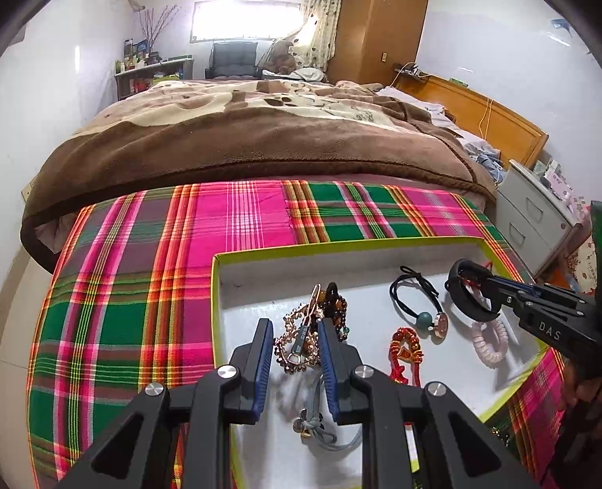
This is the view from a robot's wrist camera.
Given the plaid cloth at pixel (142, 303) and the brown blanket at pixel (259, 137), return the one closer to the camera.

The plaid cloth

Give me the direct distance from the plaid cloth at pixel (142, 303) to the teal bead at pixel (424, 320). Report lengths in centimetres.

Roughly 21.1 cm

the depth at the red knot charm at pixel (405, 354)? Report lengths in centimetres.

Roughly 14.3 cm

the spot at pixel (443, 339) further than 37 cm from cam
(Y/N)

N

Say the depth of the spot at pixel (232, 280). Report lengths in centimetres.

Roughly 16.1 cm

the teal bead at pixel (424, 320) or the spot at pixel (483, 194) nearer to camera

The teal bead at pixel (424, 320)

Could you tell me how far apart the red knot charm at pixel (405, 354) and the brown blanket at pixel (259, 137) really are? Report lengths in centimetres.

Roughly 55.5 cm

Find which of the spot at pixel (335, 97) and the spot at pixel (256, 207) lies farther from the camera.

The spot at pixel (335, 97)

